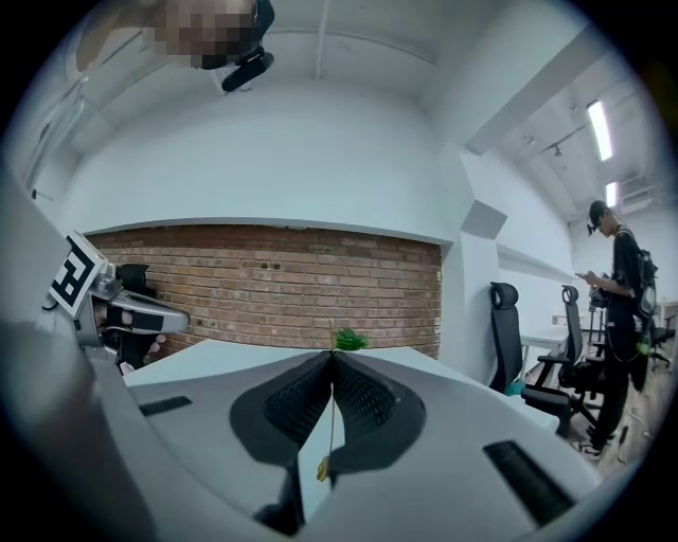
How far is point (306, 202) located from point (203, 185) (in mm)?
638

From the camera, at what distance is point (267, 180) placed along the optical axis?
75.9 cm

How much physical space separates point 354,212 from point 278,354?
0.807 m

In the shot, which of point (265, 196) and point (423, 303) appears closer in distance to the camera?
point (265, 196)

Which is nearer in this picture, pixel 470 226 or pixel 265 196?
pixel 265 196

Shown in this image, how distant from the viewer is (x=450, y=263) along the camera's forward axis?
0.908m

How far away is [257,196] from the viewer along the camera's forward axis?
0.740 metres

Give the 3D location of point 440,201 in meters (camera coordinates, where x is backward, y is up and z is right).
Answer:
(-0.914, 0.469, 0.686)

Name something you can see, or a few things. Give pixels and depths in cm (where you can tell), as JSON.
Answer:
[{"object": "person", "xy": [613, 306]}, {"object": "brick wall", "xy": [265, 284], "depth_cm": 82.1}, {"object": "thin handle", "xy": [333, 417]}]

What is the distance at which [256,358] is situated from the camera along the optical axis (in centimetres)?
62.1

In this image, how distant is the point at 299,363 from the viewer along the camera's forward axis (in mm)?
93

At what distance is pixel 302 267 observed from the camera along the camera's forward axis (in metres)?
0.862

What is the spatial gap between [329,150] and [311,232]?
0.523 meters

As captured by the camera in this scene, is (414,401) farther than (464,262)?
No

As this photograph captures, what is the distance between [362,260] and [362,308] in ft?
0.893

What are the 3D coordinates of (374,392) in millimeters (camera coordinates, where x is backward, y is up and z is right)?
(-69, -61, 19)

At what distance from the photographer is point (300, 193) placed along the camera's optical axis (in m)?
0.775

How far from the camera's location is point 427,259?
0.983 metres
